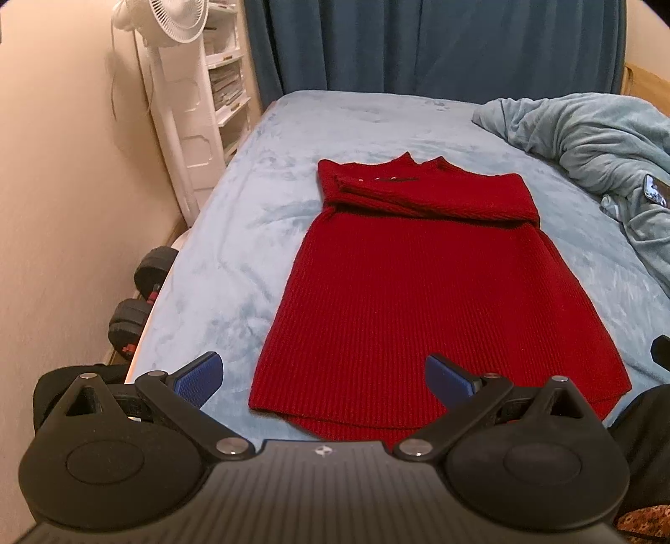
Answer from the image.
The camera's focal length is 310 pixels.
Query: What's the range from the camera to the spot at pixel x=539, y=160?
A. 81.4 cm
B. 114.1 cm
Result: A.
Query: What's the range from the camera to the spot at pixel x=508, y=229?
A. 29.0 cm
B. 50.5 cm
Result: B.
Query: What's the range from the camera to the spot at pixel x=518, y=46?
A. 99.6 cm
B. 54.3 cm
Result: A.
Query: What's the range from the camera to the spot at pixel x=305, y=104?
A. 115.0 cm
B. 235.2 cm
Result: A.
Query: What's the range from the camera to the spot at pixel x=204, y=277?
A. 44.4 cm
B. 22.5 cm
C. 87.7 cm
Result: A.
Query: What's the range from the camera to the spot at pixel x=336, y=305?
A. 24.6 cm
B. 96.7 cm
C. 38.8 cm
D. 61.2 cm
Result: C.
